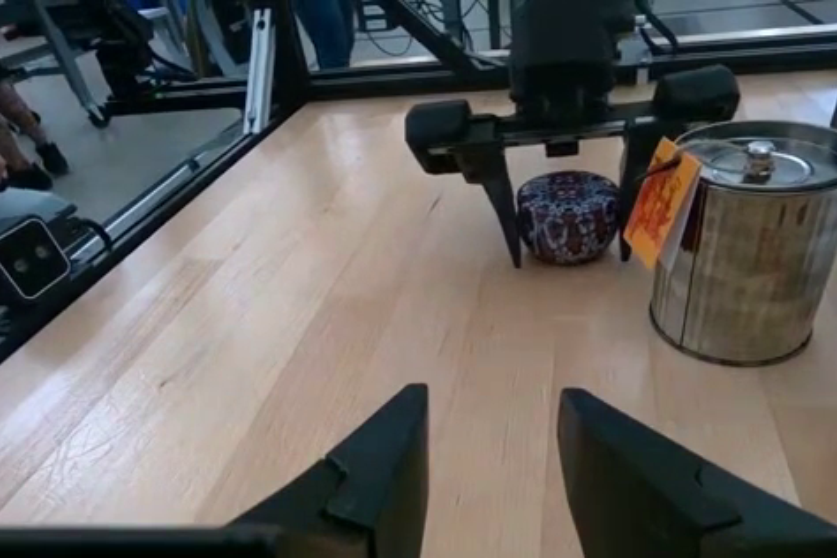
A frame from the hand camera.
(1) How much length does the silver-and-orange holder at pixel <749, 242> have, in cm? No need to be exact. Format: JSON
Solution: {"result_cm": 11}
